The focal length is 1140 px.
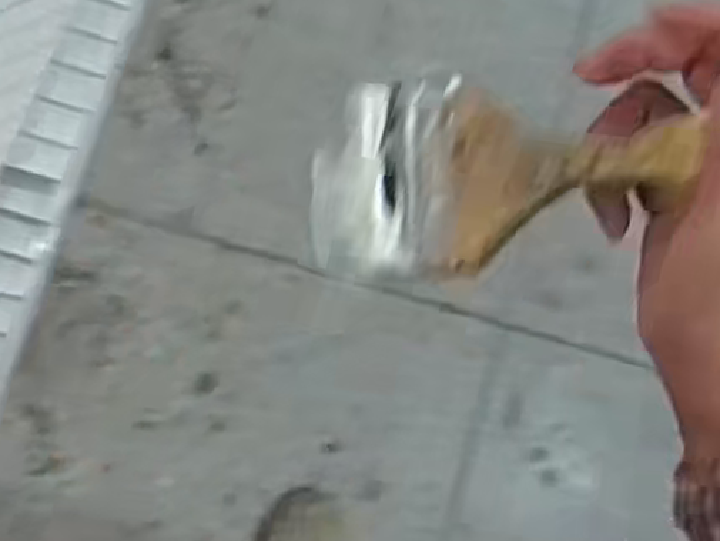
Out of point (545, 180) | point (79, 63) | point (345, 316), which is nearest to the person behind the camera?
point (545, 180)

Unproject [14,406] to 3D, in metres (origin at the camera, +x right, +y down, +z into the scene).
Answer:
(-0.356, 0.140, 1.224)

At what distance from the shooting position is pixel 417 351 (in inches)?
49.39

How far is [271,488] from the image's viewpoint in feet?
4.082

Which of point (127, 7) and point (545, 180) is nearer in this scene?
point (545, 180)

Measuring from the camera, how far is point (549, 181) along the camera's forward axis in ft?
1.325

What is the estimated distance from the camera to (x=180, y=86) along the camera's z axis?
4.065ft

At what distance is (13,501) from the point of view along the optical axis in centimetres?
123.4

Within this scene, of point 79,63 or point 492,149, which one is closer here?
point 492,149

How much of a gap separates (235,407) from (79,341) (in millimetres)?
179

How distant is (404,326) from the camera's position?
48.84 inches

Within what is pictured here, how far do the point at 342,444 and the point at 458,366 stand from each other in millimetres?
153

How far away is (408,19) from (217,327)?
405 mm

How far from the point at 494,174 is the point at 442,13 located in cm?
91.4

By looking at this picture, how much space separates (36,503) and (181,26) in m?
0.526

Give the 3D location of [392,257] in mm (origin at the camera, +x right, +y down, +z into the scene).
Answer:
(13, -5, 433)

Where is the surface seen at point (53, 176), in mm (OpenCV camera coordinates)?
(-132, -41, 505)

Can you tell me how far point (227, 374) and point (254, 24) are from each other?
1.251 ft

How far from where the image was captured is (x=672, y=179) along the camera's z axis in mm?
376

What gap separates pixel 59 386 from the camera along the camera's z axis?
1230 mm

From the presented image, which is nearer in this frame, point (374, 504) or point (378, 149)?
point (378, 149)

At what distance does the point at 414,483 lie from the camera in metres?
1.269

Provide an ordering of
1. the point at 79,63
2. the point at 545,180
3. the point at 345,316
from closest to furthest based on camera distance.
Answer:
1. the point at 545,180
2. the point at 79,63
3. the point at 345,316
